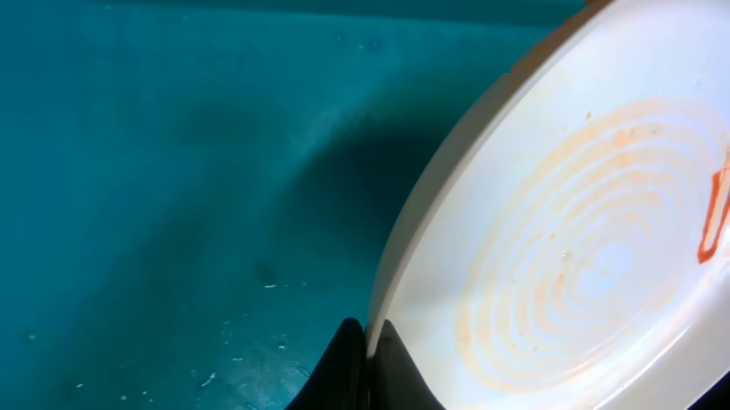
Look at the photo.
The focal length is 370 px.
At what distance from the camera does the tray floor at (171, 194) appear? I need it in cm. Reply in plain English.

Seen from the camera, the tray floor at (171, 194) lies at a depth of 17 cm.

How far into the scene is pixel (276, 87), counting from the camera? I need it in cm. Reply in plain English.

The distance between the camera and pixel (276, 87) comes out to 18 cm.

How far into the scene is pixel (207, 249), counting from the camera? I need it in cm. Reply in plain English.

The distance between the lens and pixel (207, 249) is 18 cm.

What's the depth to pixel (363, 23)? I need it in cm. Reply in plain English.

The camera sees pixel (363, 23) at a depth of 19 cm.

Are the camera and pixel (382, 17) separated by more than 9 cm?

Yes.

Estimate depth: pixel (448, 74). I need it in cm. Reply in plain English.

The image puts pixel (448, 74) at a depth of 20 cm.

